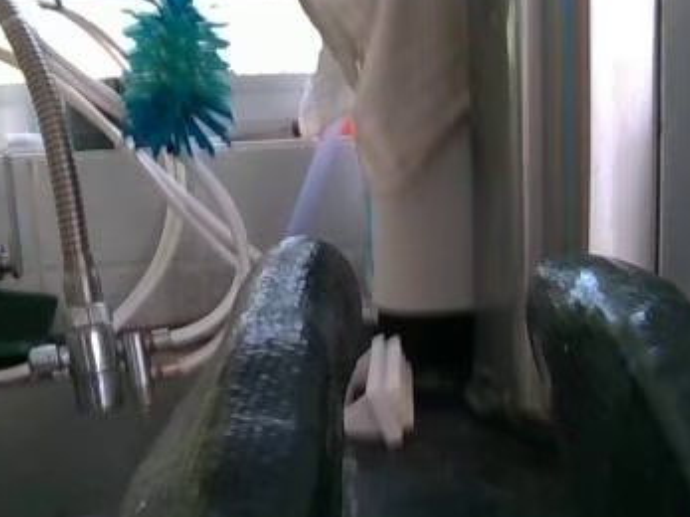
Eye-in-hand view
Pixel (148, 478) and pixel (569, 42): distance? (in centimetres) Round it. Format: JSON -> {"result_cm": 32}
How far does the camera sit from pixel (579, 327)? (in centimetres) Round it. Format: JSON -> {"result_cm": 8}
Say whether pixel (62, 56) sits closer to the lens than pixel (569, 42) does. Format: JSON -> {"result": false}
